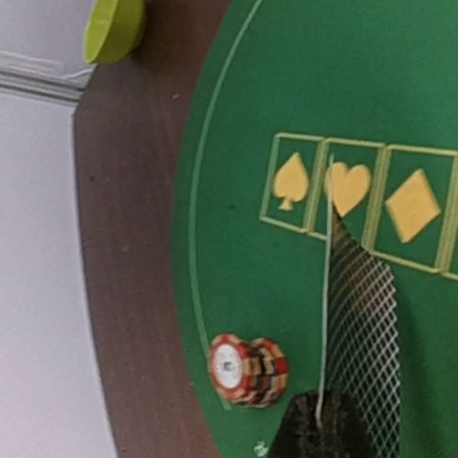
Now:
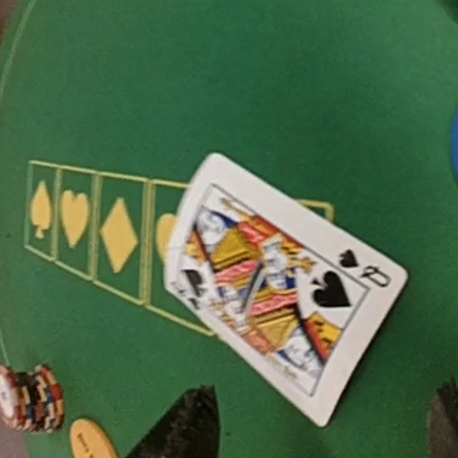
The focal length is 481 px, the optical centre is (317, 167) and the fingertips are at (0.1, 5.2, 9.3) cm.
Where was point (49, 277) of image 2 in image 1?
[294, 249]
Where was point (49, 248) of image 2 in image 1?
[300, 220]
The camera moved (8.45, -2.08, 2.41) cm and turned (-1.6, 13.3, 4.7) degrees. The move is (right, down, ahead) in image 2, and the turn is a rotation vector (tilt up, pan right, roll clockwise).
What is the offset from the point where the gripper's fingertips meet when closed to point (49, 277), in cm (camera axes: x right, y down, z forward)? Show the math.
Same point in image 1: (294, 249)
Lens distortion: too large to triangulate
Depth by eye ≈ 24.8 cm
Right of the camera ≈ -15.8 cm
Down from the camera ≈ 6.5 cm
Offset = (right, down, depth) - fingertips = (-15.8, 6.5, 24.8) - (0.1, 5.2, 9.3) = (-15.9, 1.3, 15.5) cm
Is that point where the fingertips would close? no
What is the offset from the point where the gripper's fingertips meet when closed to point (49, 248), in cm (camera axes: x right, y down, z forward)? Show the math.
Same point in image 1: (300, 220)
Lens distortion: too large to triangulate
Depth by eye ≈ 24.9 cm
Right of the camera ≈ -15.7 cm
Down from the camera ≈ 4.8 cm
Offset = (right, down, depth) - fingertips = (-15.7, 4.8, 24.9) - (0.1, 5.2, 9.3) = (-15.8, -0.4, 15.6) cm
Is that point where the fingertips would close? no
